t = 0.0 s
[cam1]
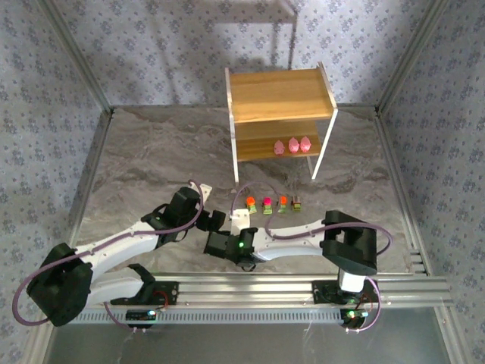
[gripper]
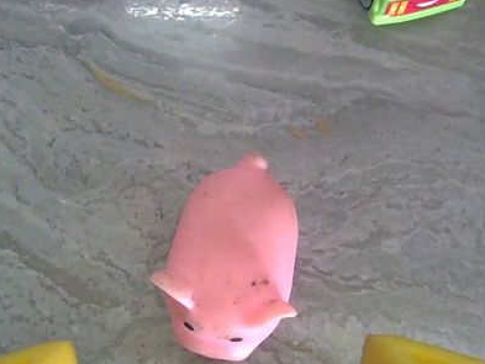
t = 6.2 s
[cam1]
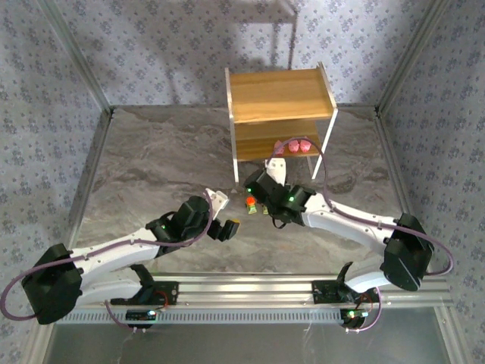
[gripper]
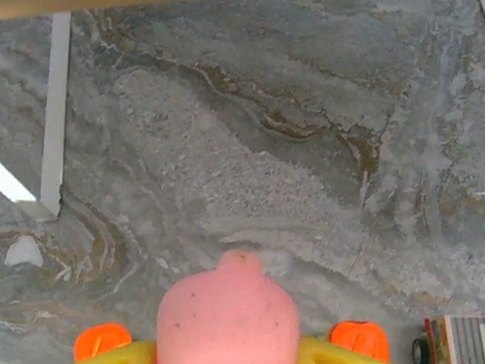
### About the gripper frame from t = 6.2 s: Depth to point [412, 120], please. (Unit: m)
0.290m.

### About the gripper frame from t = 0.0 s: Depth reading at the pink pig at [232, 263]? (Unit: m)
0.109m.

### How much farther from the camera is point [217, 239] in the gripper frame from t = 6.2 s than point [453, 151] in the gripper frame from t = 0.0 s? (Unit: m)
0.123m.

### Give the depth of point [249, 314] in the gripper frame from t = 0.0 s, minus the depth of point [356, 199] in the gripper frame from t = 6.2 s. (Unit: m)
-0.164m.

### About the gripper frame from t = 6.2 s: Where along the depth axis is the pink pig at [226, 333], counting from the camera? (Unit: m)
0.075m.

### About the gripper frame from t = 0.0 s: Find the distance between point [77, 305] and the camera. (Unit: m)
0.133m.

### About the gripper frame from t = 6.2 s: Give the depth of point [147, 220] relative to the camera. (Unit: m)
0.266m.

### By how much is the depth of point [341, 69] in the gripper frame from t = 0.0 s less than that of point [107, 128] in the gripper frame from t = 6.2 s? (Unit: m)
0.144m.

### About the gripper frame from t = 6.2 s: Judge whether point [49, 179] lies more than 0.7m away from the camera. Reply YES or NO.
NO.

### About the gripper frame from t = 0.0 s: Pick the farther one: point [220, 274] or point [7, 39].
Point [7, 39].

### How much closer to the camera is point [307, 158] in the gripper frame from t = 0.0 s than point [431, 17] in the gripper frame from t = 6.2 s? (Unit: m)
0.179m.

